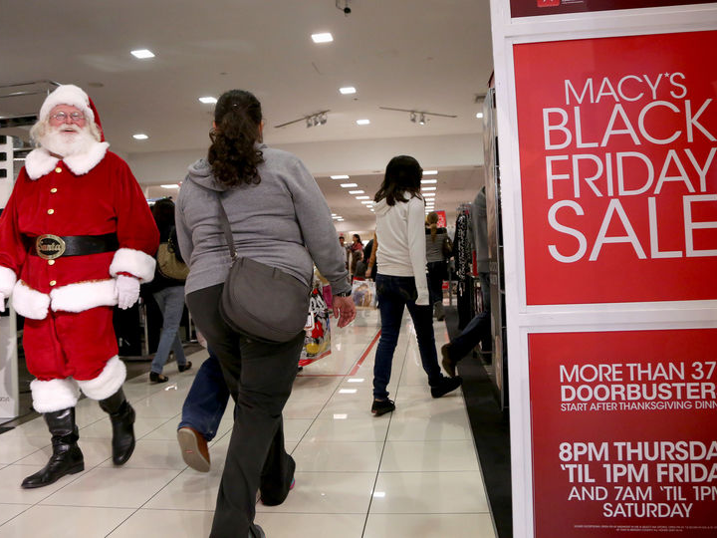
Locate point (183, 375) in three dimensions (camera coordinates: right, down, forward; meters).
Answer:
(-1.38, 0.84, 4.44)

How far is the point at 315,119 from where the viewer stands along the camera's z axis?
982 centimetres

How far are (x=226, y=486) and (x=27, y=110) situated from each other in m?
9.84

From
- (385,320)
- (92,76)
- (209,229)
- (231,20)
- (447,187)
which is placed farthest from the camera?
(447,187)

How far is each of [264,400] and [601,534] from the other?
93 cm

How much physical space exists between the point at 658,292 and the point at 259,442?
3.67 feet

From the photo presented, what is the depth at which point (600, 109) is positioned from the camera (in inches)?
52.1

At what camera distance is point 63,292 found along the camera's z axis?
2.31 metres

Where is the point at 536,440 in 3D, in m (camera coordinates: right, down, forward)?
(0.42, 0.41, 1.33)

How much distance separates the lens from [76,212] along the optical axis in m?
2.38

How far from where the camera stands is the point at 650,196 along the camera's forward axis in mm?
1300

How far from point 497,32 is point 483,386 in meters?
2.83

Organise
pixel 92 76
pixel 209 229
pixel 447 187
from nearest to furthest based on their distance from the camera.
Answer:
pixel 209 229, pixel 92 76, pixel 447 187

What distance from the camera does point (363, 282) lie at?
5879mm

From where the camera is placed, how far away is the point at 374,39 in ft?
21.6

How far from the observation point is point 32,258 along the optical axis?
2.38 meters

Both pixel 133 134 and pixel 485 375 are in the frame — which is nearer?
pixel 485 375

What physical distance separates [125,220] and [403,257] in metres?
1.42

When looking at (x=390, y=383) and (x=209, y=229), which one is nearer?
(x=209, y=229)

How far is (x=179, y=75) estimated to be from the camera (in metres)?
7.56

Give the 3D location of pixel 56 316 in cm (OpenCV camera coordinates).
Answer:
(-126, 20, 234)

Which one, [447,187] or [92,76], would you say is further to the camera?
[447,187]

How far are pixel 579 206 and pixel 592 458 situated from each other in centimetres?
59
